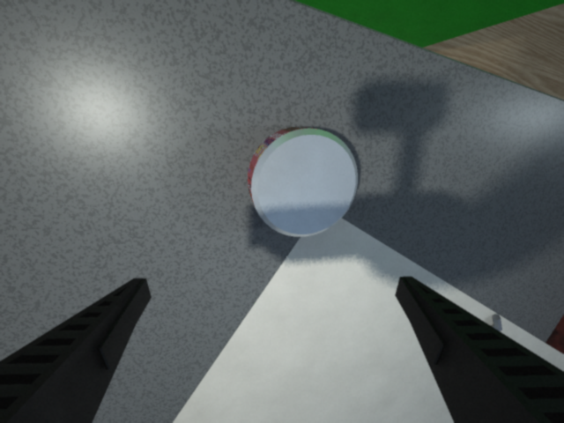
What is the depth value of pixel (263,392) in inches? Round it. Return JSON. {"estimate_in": 12}
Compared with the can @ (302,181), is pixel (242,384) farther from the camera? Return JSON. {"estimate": true}
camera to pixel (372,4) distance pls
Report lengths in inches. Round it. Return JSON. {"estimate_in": 24}
